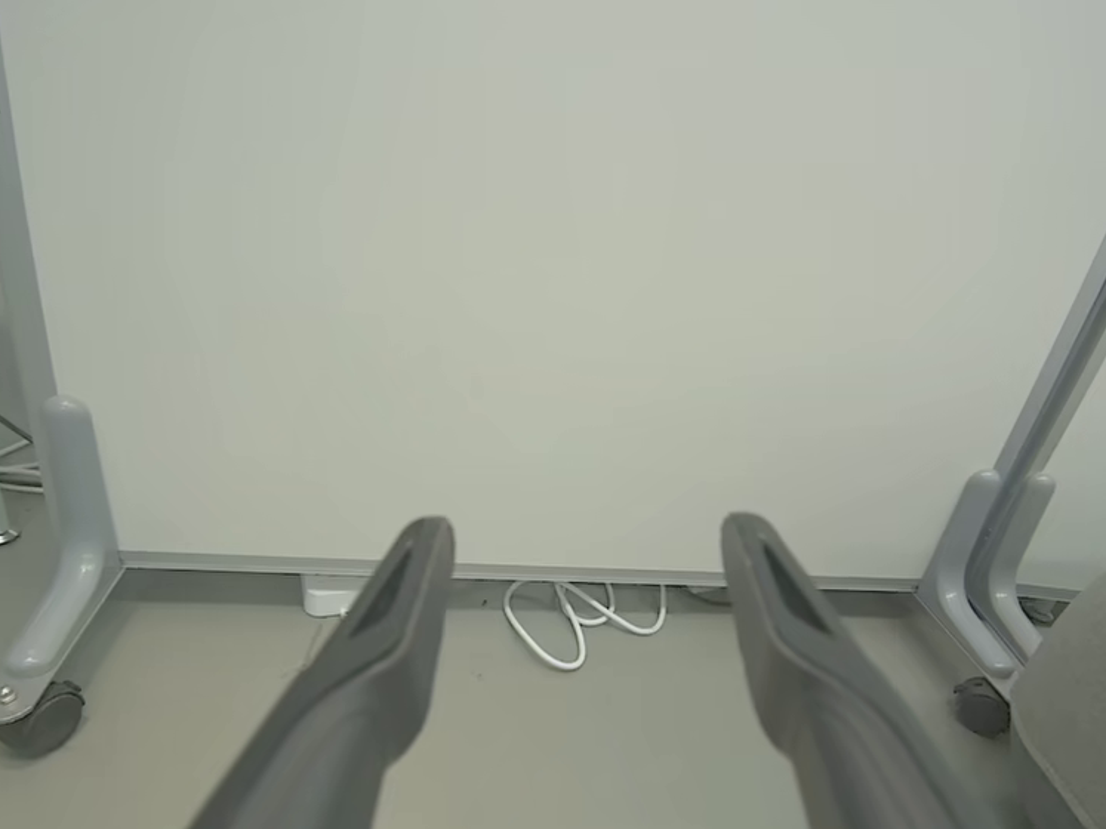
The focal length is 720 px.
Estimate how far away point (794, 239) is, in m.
0.659
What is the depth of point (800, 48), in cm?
57.8
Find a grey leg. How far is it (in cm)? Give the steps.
Pixel: (88, 570)
Endpoints: (32, 710), (94, 434)
Apparent span = sqrt((94 - 32)^2 + (710 - 434)^2) = 283 px
Physical span ≈ 24.4 cm
Depth = focal length * physical span / apparent span = 720 * 24.4 / 283 = 62.1 cm
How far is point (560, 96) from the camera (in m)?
0.570
